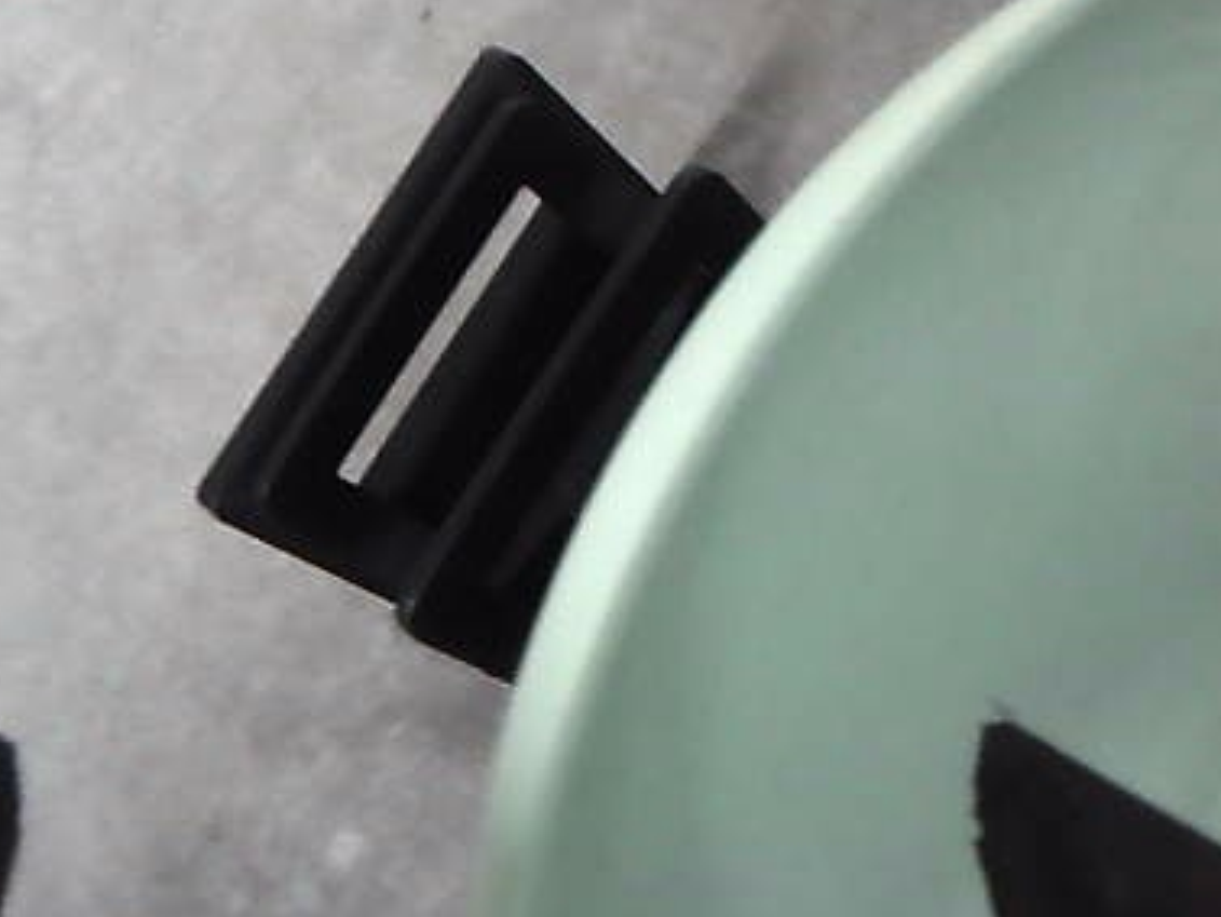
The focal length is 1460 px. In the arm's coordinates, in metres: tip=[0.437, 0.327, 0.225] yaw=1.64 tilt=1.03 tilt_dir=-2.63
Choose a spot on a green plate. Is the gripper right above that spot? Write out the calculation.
Green plate: pixel (1083, 422)
Going straight down, the gripper lands at: (631, 833)
Offset right in the image ≈ 0.042 m
Offset up in the image ≈ 0.046 m
Image right, in the arm's axes = (cos(yaw), sin(yaw)) = (cos(1.64), sin(1.64)) = (-0.069, 0.998)
Image up, in the arm's axes = (-sin(yaw), cos(yaw)) = (-0.998, -0.069)
Move = offset right × image right + offset up × image up = 0.042 × (-0.069, 0.998) + 0.046 × (-0.998, -0.069) = (-0.049, 0.039) m
Target = tip + move = (0.437, 0.327) + (-0.049, 0.039) = (0.388, 0.366) m
Distance to move = √((-0.049)² + 0.039²) = 0.063 m
Lined up (within 0.02 m)? 0.063 ≥ 0.02, so no
